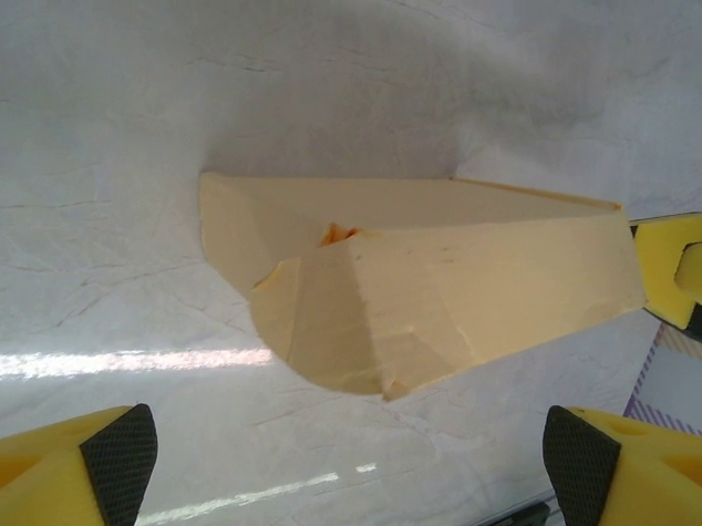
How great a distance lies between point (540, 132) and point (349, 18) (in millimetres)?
170

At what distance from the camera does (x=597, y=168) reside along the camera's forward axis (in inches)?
14.16

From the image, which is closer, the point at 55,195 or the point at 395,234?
the point at 395,234

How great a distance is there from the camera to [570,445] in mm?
83

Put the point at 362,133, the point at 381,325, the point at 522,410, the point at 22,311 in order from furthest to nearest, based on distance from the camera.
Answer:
the point at 522,410
the point at 362,133
the point at 22,311
the point at 381,325

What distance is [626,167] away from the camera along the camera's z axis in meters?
0.39

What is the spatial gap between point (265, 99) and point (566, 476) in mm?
172

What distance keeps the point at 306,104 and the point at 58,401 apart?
0.542 feet

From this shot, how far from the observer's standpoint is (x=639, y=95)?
0.36 metres

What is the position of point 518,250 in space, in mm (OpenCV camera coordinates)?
(54, -4, 142)

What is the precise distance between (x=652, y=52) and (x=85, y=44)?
0.41 m

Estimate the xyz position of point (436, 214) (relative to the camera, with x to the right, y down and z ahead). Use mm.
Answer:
(28, -16, 141)

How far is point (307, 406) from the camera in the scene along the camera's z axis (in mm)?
256

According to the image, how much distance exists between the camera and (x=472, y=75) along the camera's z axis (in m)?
0.25

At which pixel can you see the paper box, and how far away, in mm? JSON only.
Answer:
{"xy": [441, 285], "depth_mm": 119}

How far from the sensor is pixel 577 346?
17.39 inches

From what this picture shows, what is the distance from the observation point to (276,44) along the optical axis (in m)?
0.18

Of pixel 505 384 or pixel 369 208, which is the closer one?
pixel 369 208
